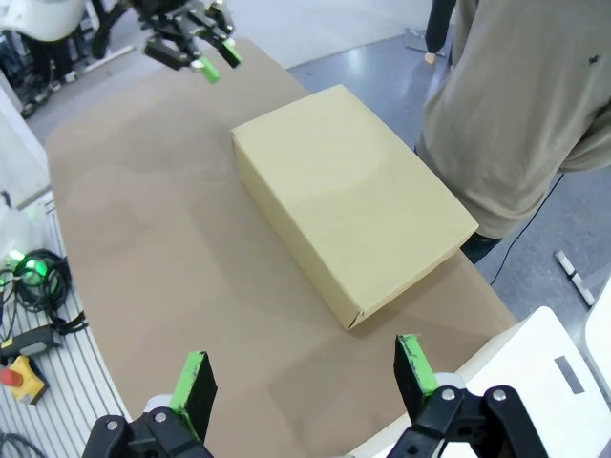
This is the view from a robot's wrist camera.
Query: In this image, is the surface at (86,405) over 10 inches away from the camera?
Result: yes
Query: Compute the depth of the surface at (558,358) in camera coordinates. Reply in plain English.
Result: The depth at the surface at (558,358) is 13.9 inches.
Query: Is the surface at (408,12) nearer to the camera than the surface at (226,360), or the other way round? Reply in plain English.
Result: Comparing how far the surface at (226,360) and the surface at (408,12) are from the camera, the nearer is the surface at (226,360).
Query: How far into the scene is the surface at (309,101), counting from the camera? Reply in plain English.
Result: The depth at the surface at (309,101) is 19.8 inches.
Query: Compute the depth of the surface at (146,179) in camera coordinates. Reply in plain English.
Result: The camera sees the surface at (146,179) at a depth of 24.9 inches.
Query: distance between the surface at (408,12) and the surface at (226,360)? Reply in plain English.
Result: The real-world distance between the surface at (408,12) and the surface at (226,360) is approximately 105.1 inches.
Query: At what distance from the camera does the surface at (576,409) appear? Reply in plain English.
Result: The surface at (576,409) is at a depth of 13.1 inches.
